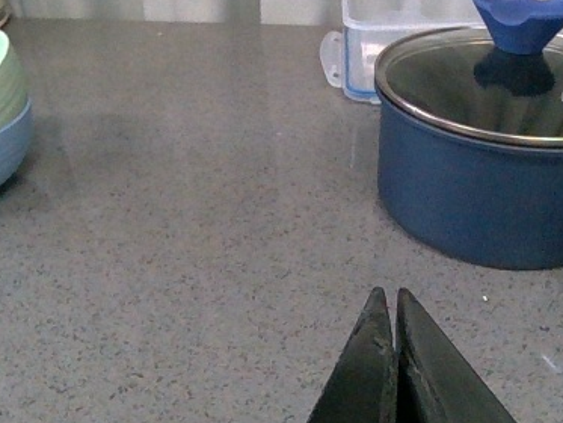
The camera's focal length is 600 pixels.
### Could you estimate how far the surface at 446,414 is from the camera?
~0.07 metres

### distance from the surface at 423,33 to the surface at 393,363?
~0.36 metres

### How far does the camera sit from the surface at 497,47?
~0.34 metres

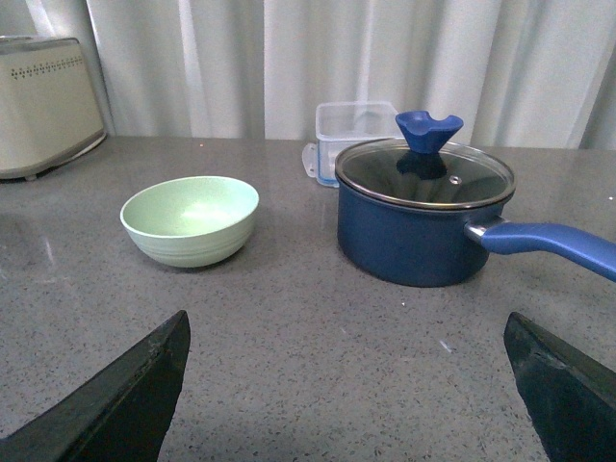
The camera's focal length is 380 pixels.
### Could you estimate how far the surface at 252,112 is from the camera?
~0.75 metres

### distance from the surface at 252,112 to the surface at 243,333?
~0.55 metres

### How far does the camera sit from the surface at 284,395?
~0.26 metres

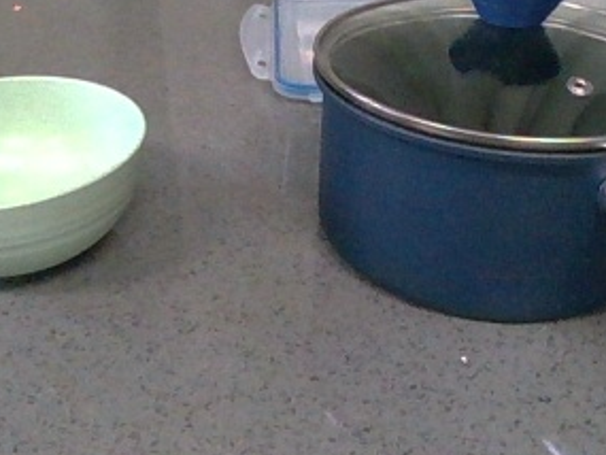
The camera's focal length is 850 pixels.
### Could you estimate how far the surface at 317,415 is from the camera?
~0.31 metres

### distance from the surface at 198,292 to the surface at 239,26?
~0.35 metres

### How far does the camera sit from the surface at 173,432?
~0.30 metres

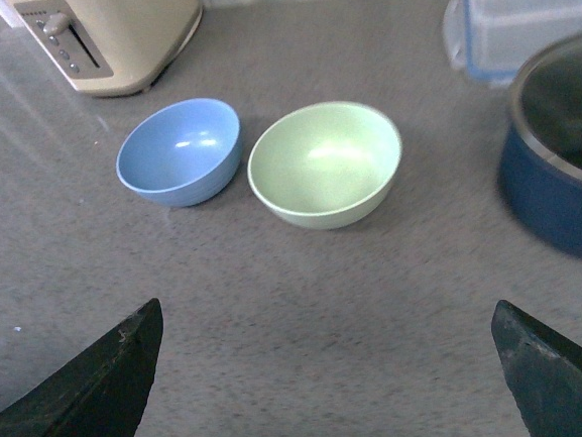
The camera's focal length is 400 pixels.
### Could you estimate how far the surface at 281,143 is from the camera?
~0.39 metres

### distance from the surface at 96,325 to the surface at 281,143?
~0.24 metres

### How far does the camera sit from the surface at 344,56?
~0.53 metres

